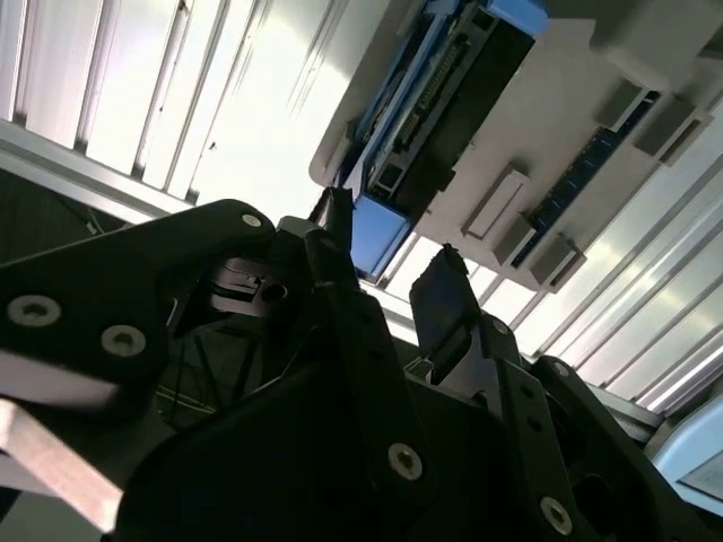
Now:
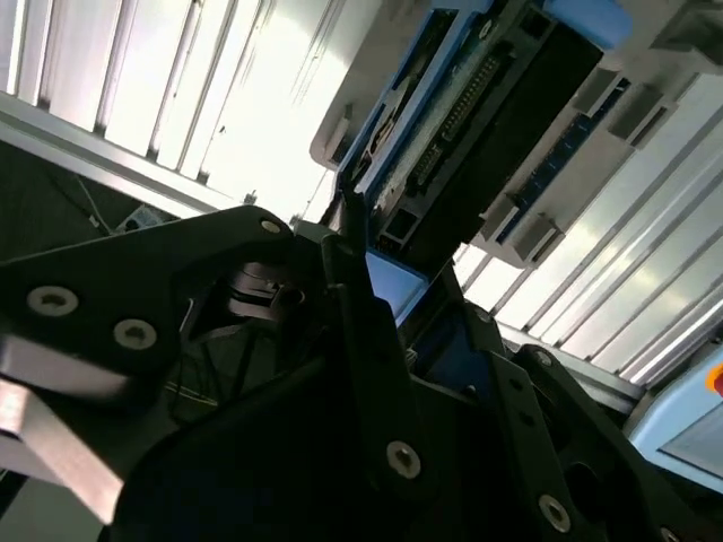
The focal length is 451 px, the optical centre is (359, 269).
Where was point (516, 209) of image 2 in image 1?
[534, 231]
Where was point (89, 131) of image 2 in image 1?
[69, 148]
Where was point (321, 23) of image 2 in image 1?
[318, 32]
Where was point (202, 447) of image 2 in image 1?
on the gripper
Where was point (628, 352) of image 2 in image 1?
[646, 379]
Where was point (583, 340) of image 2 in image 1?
[599, 365]
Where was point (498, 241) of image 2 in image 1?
[514, 265]
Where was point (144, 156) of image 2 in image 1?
[128, 174]
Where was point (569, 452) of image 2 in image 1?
on the gripper
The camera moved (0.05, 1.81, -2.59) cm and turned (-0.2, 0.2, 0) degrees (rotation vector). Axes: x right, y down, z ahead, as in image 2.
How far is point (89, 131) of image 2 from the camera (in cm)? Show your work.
Same point in image 1: (69, 148)
Lens distortion: small
With the camera's turn undone = (69, 148) rotated by (0.2, -0.2, 0) degrees = (66, 146)
Shift in x = 66 - 89 = -23 px
Pixels from centre = 66 - 359 = -293 px
Depth = (focal length * move right - pixels from centre * move ahead) / shift = (451 * 0.05 - (-293) * (-2.59)) / (-23) = (22.55 - 758.87) / (-23) = -736.32 / (-23) = 32.0 cm
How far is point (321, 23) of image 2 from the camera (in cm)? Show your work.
Same point in image 1: (318, 32)
Lens distortion: small
With the camera's turn undone = (318, 32) rotated by (0.2, -0.2, 0) degrees = (316, 30)
Shift in y = 30 - 23 = 7 px, too small to triangulate
Depth by eye: about 29.6 cm
